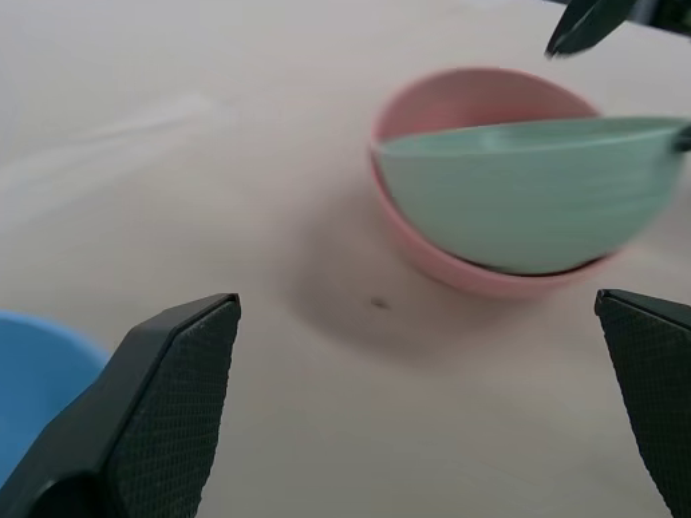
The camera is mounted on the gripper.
Which of these two is further from the camera: the point at x=394, y=329, the point at x=194, y=380? The point at x=394, y=329.
Find the pink bowl and give the pixel. x=441, y=114
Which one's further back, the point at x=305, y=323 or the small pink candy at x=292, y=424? Not in the image.
